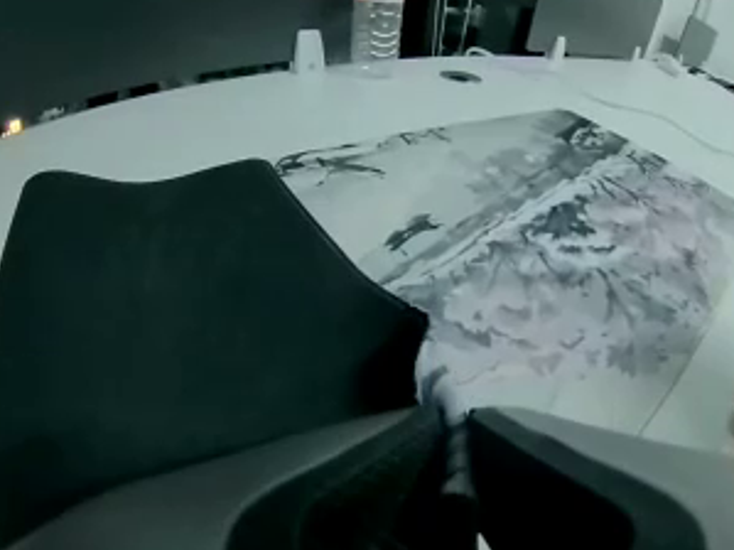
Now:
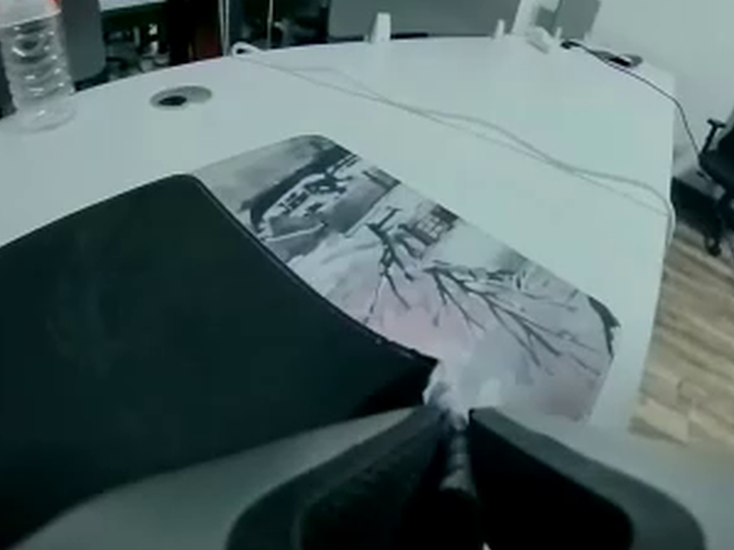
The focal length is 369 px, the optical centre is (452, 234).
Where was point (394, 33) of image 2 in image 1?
[566, 52]
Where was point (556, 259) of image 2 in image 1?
[720, 186]
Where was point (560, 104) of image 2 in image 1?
[699, 114]
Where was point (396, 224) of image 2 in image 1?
[636, 156]
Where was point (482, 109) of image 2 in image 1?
[650, 110]
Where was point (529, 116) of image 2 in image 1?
[681, 119]
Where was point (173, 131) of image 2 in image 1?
[477, 93]
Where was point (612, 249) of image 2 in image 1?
out of view
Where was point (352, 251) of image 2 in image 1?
[622, 161]
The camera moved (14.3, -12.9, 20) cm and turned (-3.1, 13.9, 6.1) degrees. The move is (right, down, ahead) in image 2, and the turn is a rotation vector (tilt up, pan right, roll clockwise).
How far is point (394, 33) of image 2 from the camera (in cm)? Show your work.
Same point in image 1: (566, 52)
Lens distortion: too large to triangulate
Depth ≈ 71.0 cm
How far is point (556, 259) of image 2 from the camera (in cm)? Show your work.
Same point in image 1: (720, 186)
Lens distortion: too large to triangulate
Depth ≈ 25.8 cm
